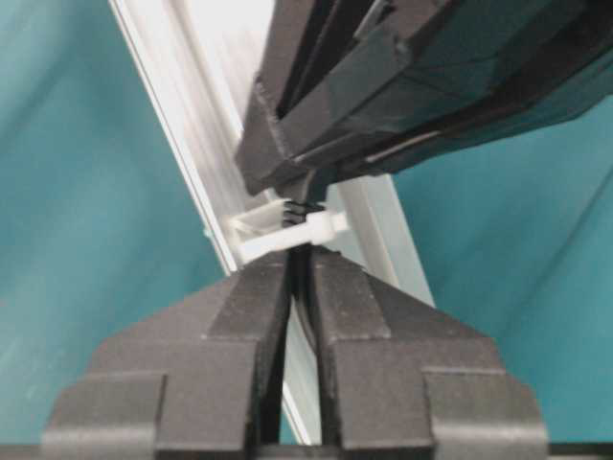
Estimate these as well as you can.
(1) Point [53, 90]: less than 13 cm from camera? Answer yes or no.
Solution: No.
(2) Give me the depth of point [343, 261].
Solution: 13.8 cm.
(3) Could you figure out which of point [397, 365] and point [49, 295] is farther away?
Solution: Point [49, 295].
(4) How much farther than point [475, 381] is point [175, 256] from the camera?
Solution: 13.1 cm.
(5) Estimate how far from the lens point [164, 143] is.
Solution: 20.5 cm.
(6) Measure point [397, 365] to point [49, 295], straight line.
Solution: 15.2 cm.
